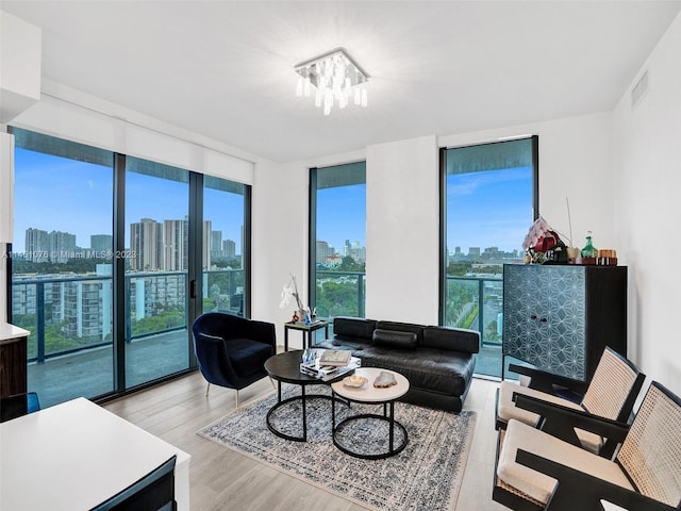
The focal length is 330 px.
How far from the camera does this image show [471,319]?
158 inches

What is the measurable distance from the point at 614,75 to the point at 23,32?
163 inches

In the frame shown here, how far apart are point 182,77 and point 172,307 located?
8.24 ft

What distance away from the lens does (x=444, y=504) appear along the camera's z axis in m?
1.89

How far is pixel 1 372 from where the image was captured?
2107 millimetres

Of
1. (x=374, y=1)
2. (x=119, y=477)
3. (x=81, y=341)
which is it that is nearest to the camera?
(x=119, y=477)

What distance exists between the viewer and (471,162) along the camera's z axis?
3963 millimetres

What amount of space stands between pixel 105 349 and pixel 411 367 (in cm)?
306

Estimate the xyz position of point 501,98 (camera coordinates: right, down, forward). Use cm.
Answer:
(146, -142, 295)

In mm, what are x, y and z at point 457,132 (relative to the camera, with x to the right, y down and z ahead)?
(1368, -1443, 3818)

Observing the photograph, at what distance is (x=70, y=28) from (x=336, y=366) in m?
3.01

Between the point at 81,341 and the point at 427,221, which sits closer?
the point at 81,341

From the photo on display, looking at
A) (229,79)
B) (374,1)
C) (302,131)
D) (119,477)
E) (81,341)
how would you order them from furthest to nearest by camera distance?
(302,131), (81,341), (229,79), (374,1), (119,477)

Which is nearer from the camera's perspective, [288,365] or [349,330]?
[288,365]

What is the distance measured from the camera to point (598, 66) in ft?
8.00

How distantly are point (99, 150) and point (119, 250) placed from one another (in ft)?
3.26

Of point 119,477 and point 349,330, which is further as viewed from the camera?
point 349,330

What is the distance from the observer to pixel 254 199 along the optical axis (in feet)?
15.9

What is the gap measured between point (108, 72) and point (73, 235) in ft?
4.89

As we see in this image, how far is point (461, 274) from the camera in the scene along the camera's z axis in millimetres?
4027

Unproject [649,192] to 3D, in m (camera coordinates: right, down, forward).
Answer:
(2.20, -0.45, 2.31)

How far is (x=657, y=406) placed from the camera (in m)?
1.44

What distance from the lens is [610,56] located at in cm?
232
